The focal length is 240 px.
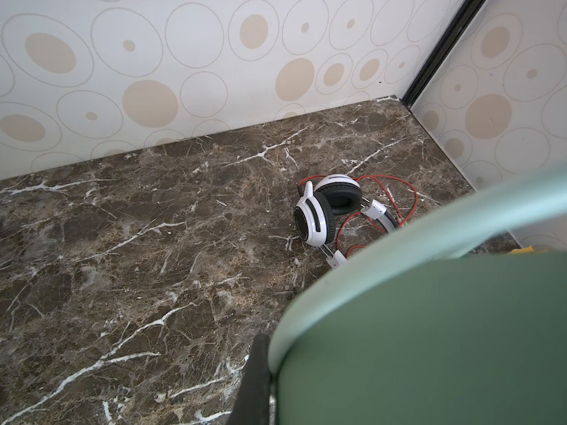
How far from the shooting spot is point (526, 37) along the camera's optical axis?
21.05 inches

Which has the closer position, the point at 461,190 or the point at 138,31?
the point at 138,31

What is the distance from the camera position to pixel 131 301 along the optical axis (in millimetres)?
410

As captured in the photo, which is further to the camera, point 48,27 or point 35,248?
point 35,248

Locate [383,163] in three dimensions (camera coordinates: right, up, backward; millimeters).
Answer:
(265, 121, -640)

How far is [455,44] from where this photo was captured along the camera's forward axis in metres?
0.657

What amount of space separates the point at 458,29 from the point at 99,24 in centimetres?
79.7

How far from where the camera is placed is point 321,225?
43.0cm

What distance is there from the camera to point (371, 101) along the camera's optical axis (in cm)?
74.8

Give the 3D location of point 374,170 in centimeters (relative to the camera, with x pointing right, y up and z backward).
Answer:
(23.5, 10.0, -62.3)

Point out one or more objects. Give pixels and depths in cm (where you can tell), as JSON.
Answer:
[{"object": "mint-green headband", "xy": [417, 239]}, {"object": "white headset", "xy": [318, 217], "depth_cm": 43.1}]

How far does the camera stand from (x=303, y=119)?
0.672m

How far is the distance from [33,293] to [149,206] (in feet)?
0.739

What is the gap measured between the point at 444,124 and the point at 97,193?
0.940m

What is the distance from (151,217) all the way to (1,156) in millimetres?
299

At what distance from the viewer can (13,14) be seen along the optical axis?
1.019 ft

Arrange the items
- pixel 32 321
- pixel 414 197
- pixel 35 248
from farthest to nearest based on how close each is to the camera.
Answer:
1. pixel 414 197
2. pixel 35 248
3. pixel 32 321

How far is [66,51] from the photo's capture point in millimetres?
364
